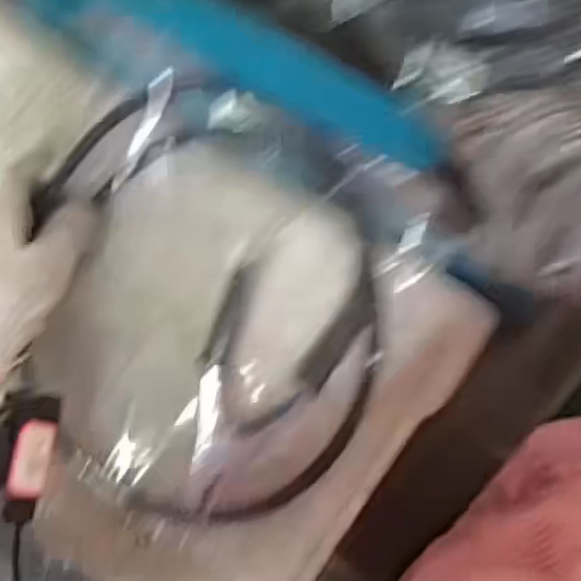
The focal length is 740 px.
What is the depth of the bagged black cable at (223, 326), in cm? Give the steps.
Endpoints: (195, 78), (195, 521)
Physical span ≈ 26.9 cm
Span in pixels = 521 − 78 = 443 px
Distance from the camera = focal length × physical span ÷ span in pixels = 740 × 26.9 ÷ 443 = 44.9 cm
